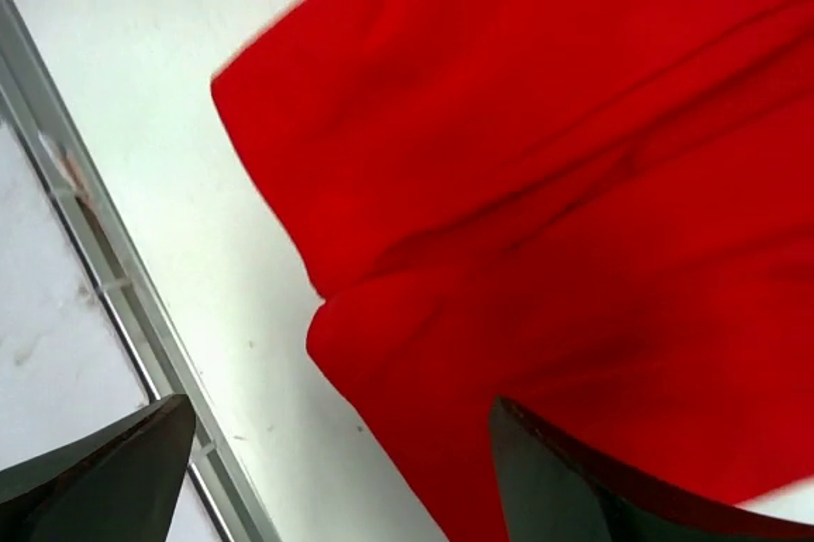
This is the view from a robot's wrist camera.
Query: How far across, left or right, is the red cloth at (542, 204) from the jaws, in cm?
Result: It's 6.2 centimeters right.
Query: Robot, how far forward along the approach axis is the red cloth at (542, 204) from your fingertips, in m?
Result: Roughly 0.063 meters ahead of the tips.
